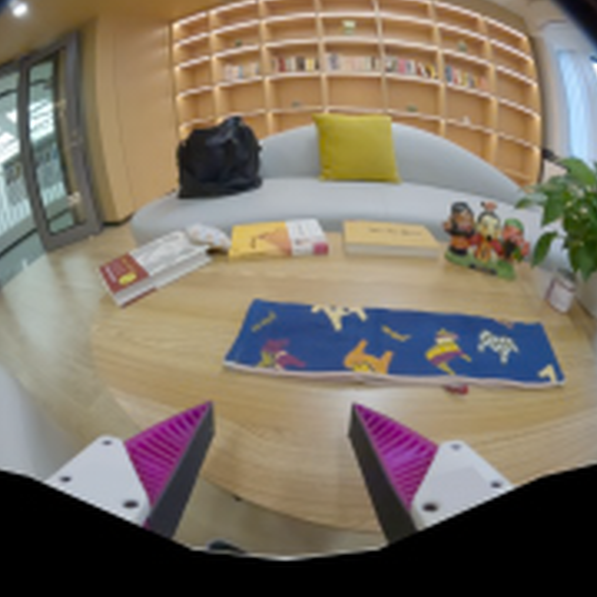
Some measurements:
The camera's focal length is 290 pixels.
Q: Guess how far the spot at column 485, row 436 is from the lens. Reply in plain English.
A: The spot at column 485, row 436 sits 24.4 centimeters from the camera.
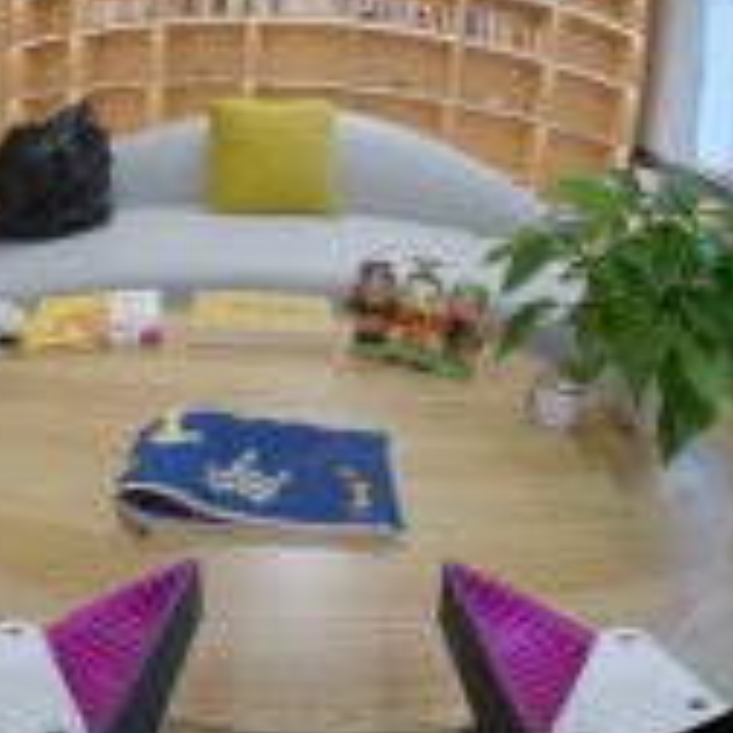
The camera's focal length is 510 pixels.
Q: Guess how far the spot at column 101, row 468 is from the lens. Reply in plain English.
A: The spot at column 101, row 468 sits 44.2 centimeters from the camera.
